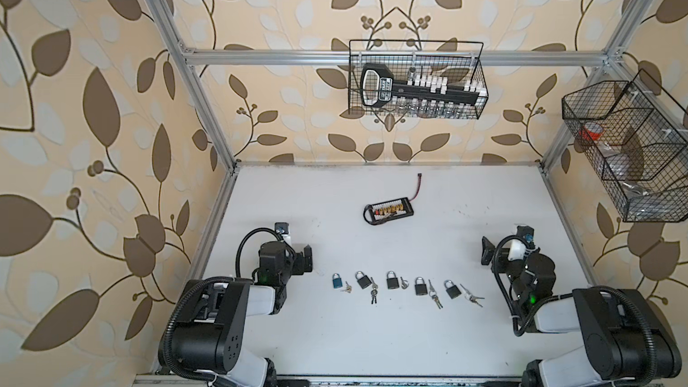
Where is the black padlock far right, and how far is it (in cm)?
(453, 291), 91.9 cm
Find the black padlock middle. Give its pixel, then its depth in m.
(421, 288), 0.921 m
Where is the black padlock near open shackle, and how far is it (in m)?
(392, 283), 0.935 m
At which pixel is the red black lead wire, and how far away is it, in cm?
(419, 175), 119.4 cm
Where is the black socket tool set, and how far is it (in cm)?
(378, 87), 86.4 cm
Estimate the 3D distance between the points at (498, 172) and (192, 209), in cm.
103.8
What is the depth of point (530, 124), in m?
1.123
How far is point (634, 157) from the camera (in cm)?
80.0
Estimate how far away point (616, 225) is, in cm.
93.2
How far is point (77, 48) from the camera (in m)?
0.624
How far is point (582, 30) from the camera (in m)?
0.890
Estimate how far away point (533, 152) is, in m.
1.226
